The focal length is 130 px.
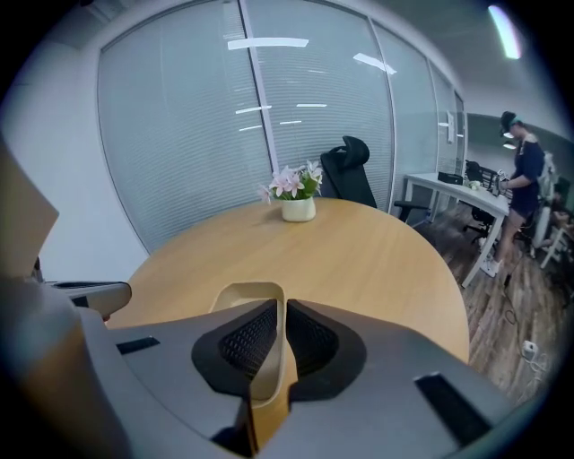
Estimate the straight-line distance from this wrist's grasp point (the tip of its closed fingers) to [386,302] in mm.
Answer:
187

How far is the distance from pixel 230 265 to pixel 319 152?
2.657 ft

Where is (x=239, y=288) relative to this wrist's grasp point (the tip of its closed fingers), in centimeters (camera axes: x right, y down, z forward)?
(-6.6, 3.4, 9.0)

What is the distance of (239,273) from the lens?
0.28m

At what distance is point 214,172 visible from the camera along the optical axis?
2.194 feet

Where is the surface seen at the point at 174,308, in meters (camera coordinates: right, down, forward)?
(-0.233, 0.159, 0.211)

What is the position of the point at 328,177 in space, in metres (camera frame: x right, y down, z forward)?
(0.187, -0.245, 0.565)

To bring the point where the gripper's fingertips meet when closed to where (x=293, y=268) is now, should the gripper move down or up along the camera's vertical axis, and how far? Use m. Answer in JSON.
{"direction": "down", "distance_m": 0.023}

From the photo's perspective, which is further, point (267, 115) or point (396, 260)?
point (267, 115)

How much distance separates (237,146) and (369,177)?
3.164 feet

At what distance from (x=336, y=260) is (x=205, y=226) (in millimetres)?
578

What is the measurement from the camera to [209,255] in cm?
36.8

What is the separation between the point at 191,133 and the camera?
1.750 ft

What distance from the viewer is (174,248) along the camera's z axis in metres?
0.44

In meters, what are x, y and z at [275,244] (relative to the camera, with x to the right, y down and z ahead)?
(-0.029, 0.033, 0.365)

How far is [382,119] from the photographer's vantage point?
0.73 metres

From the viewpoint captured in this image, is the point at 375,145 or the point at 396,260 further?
the point at 375,145

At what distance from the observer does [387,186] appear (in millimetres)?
1025

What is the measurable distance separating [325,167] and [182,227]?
35.11 inches

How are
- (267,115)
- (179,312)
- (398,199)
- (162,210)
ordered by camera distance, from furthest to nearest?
(398,199) > (162,210) > (267,115) > (179,312)

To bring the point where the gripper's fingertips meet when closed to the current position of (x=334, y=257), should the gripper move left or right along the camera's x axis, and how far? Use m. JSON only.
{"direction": "right", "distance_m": 0.112}

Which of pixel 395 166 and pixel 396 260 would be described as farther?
pixel 395 166

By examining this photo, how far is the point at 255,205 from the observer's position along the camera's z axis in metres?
0.71

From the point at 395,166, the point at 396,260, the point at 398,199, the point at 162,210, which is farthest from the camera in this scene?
the point at 398,199

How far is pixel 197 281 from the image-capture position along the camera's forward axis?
0.28 metres

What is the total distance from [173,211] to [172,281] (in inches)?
24.31

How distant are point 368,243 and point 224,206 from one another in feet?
2.50
